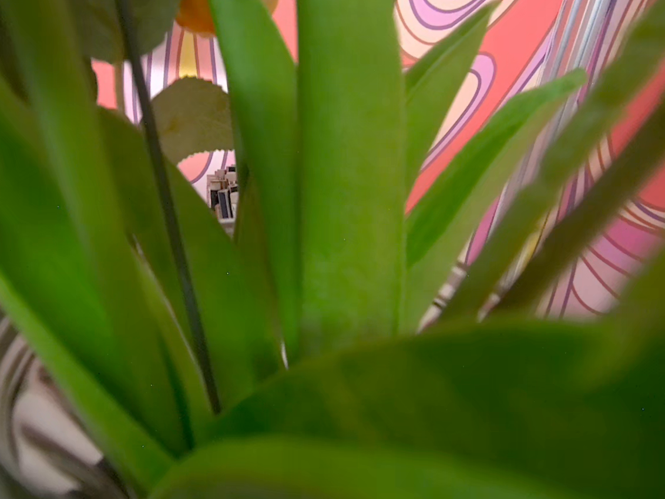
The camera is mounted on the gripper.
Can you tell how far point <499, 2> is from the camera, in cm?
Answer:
51.0 cm.
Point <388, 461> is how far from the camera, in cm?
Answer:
5.8 cm.
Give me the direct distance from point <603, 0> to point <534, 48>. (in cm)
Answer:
7.3 cm.
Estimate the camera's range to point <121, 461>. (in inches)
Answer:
2.5 in.
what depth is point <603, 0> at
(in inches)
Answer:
20.2 in.
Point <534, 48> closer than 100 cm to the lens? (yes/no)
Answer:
Yes.
